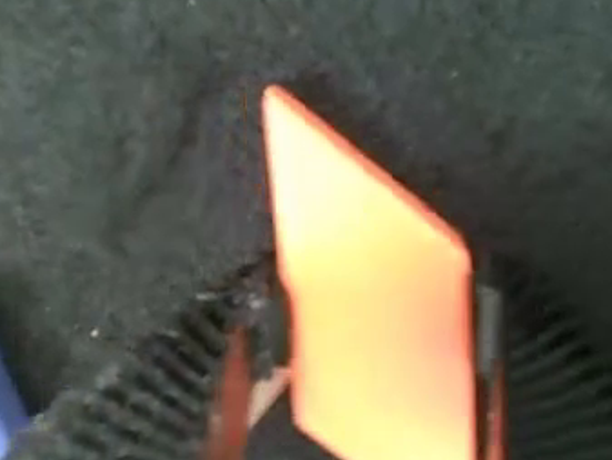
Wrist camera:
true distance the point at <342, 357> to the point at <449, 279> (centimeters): 2.1
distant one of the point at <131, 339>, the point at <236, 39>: point at <131, 339>
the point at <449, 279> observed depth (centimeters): 11.0
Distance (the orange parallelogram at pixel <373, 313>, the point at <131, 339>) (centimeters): 3.8
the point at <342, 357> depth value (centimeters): 12.1
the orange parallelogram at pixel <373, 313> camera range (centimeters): 11.6
